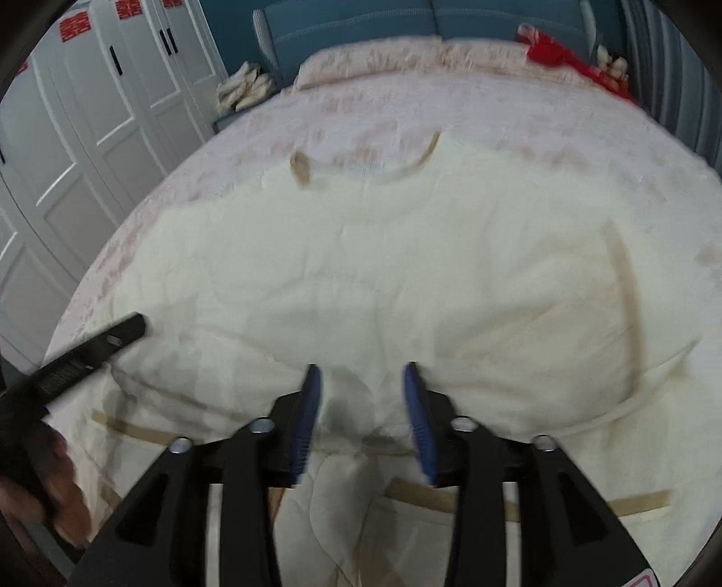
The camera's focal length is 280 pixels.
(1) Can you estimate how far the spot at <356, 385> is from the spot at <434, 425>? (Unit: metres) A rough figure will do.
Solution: ~0.07 metres
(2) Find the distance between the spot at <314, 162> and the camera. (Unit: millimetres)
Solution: Maybe 370 millimetres.
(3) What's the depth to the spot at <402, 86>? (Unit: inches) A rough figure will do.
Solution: 25 inches or so.
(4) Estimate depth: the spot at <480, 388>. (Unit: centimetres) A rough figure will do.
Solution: It's 13 centimetres away.
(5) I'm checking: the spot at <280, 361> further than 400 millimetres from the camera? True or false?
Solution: False
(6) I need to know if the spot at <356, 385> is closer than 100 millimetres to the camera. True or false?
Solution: False
